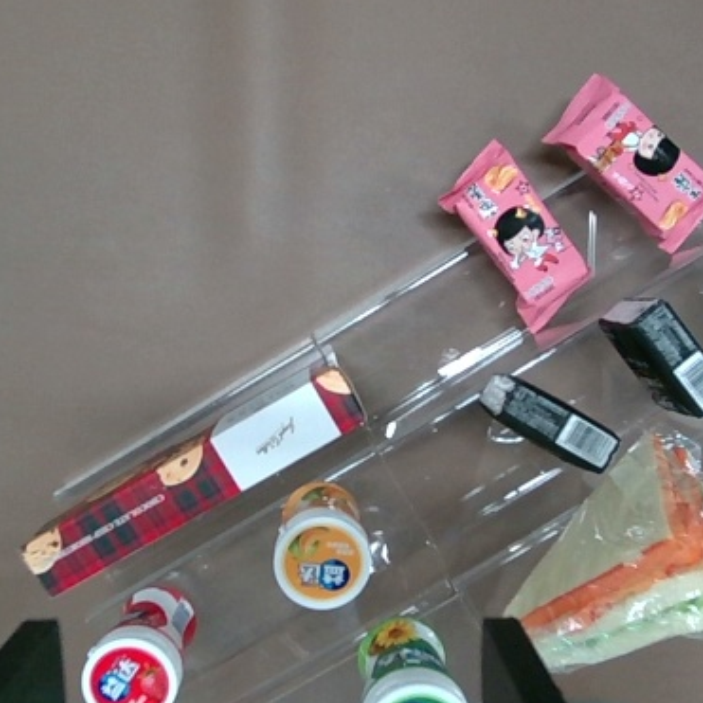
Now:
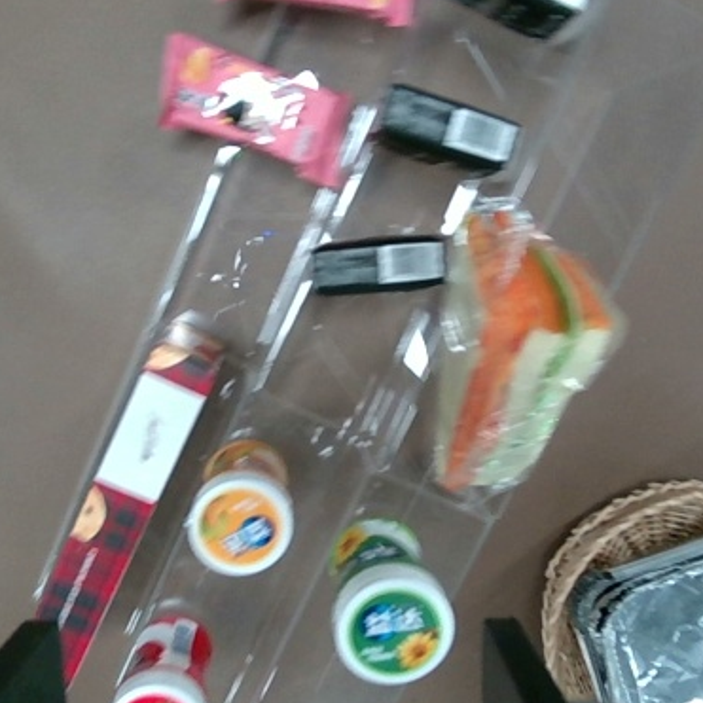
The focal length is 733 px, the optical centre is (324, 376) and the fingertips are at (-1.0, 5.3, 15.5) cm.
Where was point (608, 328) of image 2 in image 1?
out of view
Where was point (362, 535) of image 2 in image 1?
[412, 633]
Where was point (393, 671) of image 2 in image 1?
out of view
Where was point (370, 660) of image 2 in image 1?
out of view
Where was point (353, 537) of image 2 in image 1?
[402, 629]
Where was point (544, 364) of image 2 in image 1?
[682, 599]
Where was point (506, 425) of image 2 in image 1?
[601, 623]
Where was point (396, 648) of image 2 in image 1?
out of view
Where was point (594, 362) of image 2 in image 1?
out of view
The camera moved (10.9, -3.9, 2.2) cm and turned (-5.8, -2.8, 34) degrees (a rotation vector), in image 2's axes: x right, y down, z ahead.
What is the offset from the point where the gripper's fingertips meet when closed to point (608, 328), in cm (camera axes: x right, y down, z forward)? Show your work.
Same point in image 1: out of view, so can't triangulate
Estimated depth ≈ 28.7 cm
Right of the camera = (x - centre x) × depth / focal length = (608 - 324) × 28.7 / 733 = 11.1 cm
Down from the camera = (y - centre y) × depth / focal length = (328 - 376) × 28.7 / 733 = -1.9 cm
Offset = (right, down, depth) - fingertips = (11.1, -1.9, 28.7) - (-1.0, 5.3, 15.5) = (12.1, -7.2, 13.2) cm
Between the fingers? no
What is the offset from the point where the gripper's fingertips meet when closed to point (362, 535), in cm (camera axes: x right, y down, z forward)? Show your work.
Same point in image 1: (412, 633)
Lens distortion: small
Corrected for the turn = (412, 633) rotated by (5.8, 2.8, -34) degrees = (550, 458)
Parallax in x = 550 - 362 = 188 px
Pixels from centre = 550 - 324 = 226 px
Depth = (focal length × move right - pixels from centre × move ahead) / parallax = (733 × 10.9 - 226 × 2.2) / 188 = (7989.7 - 497.2) / 188 = 7492.5 / 188 = 39.9 cm
Right of the camera = (x - centre x) × depth / focal length = (362 - 324) × 39.9 / 733 = 2.1 cm
Down from the camera = (y - centre y) × depth / focal length = (535 - 376) × 39.9 / 733 = 8.7 cm
Offset = (right, down, depth) - fingertips = (2.1, 8.7, 39.9) - (-1.0, 5.3, 15.5) = (3.1, 3.4, 24.4) cm
Between the fingers? no
